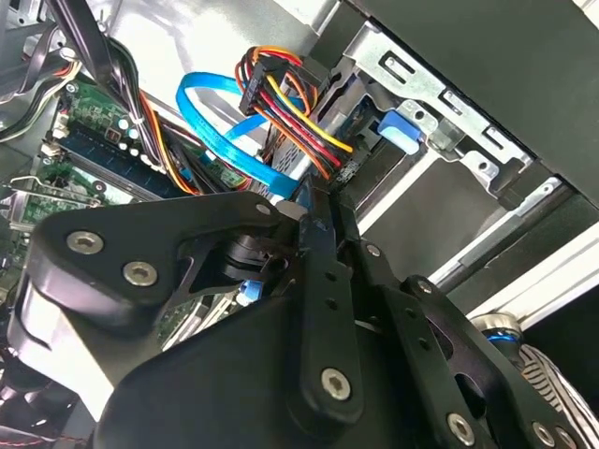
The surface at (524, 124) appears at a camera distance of 4.9 inches.
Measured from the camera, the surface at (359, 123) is 5.9 inches away.
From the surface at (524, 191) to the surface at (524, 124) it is 1.2 inches.
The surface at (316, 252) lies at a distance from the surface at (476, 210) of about 4.2 inches.
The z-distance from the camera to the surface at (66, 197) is 12.4 inches.
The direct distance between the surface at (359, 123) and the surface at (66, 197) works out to 10.9 inches.
